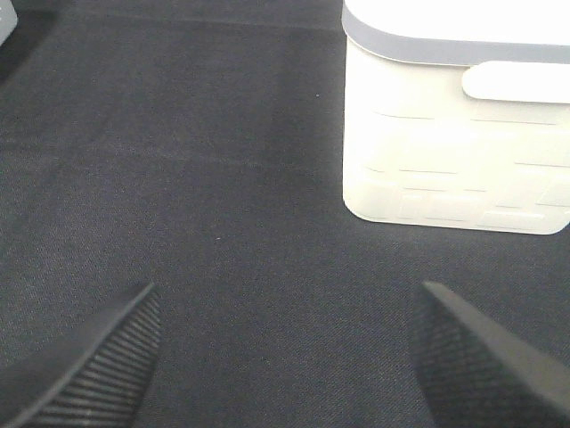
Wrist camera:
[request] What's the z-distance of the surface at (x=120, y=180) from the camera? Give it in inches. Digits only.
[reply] 18.7
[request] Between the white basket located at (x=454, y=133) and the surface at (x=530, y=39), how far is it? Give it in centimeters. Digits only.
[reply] 8.6
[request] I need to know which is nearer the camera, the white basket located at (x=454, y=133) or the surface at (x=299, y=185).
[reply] white basket located at (x=454, y=133)
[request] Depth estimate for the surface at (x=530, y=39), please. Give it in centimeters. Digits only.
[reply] 27.6
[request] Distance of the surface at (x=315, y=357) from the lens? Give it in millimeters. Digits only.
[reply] 359
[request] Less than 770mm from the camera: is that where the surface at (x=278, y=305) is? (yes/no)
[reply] yes
